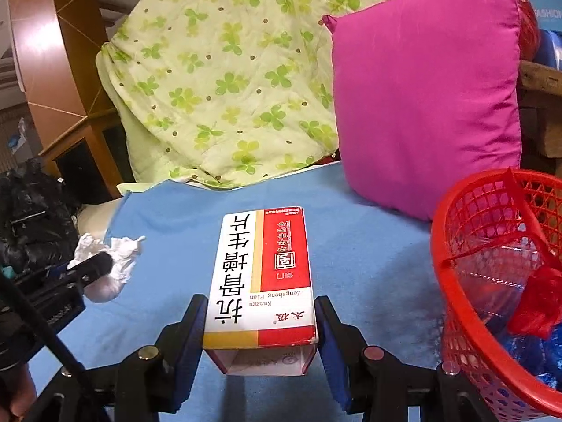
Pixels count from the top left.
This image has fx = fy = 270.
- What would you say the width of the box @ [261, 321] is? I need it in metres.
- 0.045 metres.
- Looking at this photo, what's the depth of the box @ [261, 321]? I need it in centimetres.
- 10.5 centimetres.
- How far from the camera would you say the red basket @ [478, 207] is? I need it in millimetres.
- 189 millimetres.
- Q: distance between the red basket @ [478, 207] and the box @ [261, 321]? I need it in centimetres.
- 22.8 centimetres.
